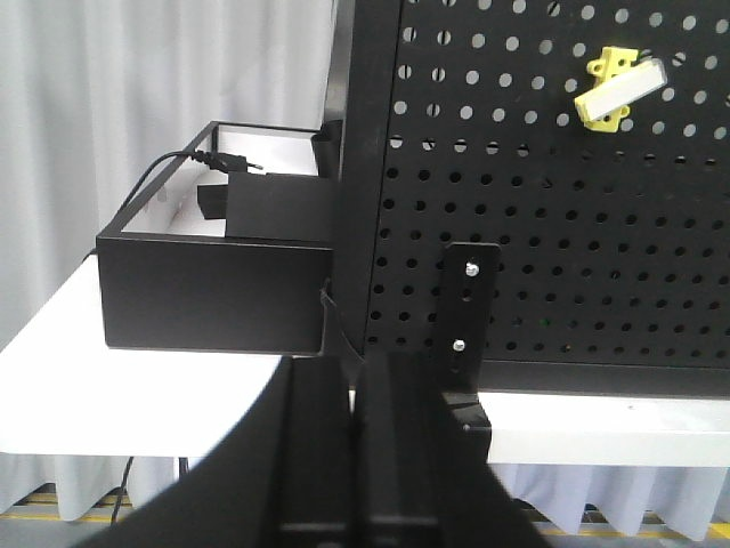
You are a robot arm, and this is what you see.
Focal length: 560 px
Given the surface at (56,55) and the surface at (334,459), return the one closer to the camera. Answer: surface at (334,459)
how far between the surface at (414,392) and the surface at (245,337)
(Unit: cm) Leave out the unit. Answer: 25.9
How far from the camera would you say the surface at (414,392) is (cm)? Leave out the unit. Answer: 9.4
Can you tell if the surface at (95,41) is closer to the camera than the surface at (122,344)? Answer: nope
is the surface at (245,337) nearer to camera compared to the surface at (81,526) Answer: yep
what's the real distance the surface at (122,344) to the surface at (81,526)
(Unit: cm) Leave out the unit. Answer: 111.7
